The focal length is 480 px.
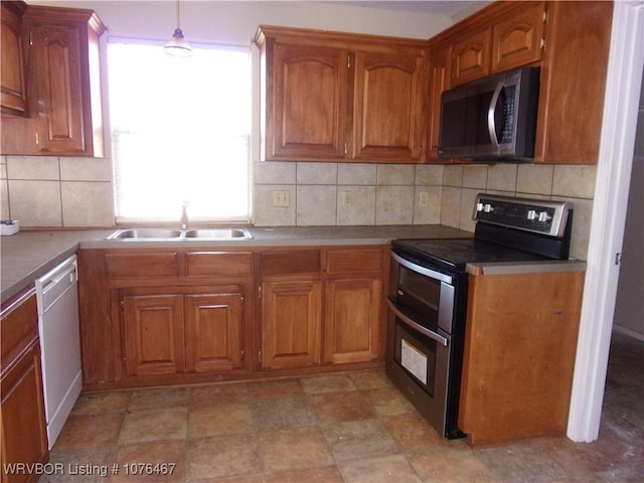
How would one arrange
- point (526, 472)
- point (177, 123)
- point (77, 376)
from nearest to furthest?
point (526, 472)
point (77, 376)
point (177, 123)

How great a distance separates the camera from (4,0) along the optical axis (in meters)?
2.28

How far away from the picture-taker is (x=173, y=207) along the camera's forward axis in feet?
10.2

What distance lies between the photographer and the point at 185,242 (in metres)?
2.56

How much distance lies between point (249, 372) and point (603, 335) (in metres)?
1.84

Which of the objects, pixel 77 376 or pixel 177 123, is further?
pixel 177 123

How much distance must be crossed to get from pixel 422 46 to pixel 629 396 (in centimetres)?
240

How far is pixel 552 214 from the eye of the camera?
223 cm

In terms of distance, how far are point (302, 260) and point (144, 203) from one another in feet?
3.75

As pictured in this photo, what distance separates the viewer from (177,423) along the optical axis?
236 cm

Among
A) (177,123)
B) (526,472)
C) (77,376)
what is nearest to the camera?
(526,472)

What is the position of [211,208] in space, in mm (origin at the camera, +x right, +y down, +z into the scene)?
(-735, -218, 3172)

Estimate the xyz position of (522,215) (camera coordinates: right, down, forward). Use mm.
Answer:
(1021, -131, 2420)

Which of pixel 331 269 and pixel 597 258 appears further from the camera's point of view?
pixel 331 269

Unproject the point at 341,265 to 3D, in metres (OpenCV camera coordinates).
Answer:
(0.11, 0.14, 2.77)

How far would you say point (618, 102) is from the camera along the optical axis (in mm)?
2008

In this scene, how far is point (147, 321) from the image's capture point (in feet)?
8.52

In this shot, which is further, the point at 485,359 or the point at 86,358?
the point at 86,358

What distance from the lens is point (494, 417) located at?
2.19m

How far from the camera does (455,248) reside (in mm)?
2482

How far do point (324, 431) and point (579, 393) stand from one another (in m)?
1.22

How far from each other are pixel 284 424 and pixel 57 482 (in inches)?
38.9

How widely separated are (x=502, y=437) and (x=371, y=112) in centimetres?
193
